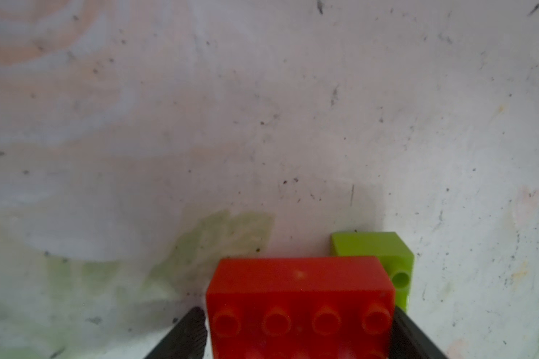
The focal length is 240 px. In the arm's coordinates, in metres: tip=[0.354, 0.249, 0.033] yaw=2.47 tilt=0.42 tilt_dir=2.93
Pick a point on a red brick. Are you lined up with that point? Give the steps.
Red brick: pixel (300, 286)
Where the gripper would land: (296, 317)
Error right in the picture ≈ -0.001 m
Error up in the picture ≈ 0.019 m
Picture right, in the arm's axes = (cos(yaw), sin(yaw)) = (cos(2.47), sin(2.47)) = (-0.783, 0.622)
Picture up, in the arm's axes = (-sin(yaw), cos(yaw)) = (-0.622, -0.783)
Move = error right × picture right + error up × picture up = -0.001 × (-0.783, 0.622) + 0.019 × (-0.622, -0.783) = (-0.011, -0.015) m
Goal = tip + move = (0.354, 0.249) + (-0.011, -0.015) = (0.343, 0.234) m
Distance to move = √((-0.011)² + (-0.015)²) = 0.019 m
Lined up (within 0.02 m)? 0.019 < 0.02, so yes
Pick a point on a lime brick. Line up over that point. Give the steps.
Lime brick: pixel (368, 245)
Where the gripper would land: (296, 317)
Error right in the picture ≈ 0.038 m
Error up in the picture ≈ 0.018 m
Picture right, in the arm's axes = (cos(yaw), sin(yaw)) = (cos(2.47), sin(2.47)) = (-0.783, 0.622)
Picture up, in the arm's axes = (-sin(yaw), cos(yaw)) = (-0.622, -0.783)
Move = error right × picture right + error up × picture up = 0.038 × (-0.783, 0.622) + 0.018 × (-0.622, -0.783) = (-0.041, 0.010) m
Goal = tip + move = (0.354, 0.249) + (-0.041, 0.010) = (0.313, 0.259) m
Distance to move = √((-0.041)² + 0.010²) = 0.042 m
Lined up already (within 0.02 m)? 0.042 ≥ 0.02, so no
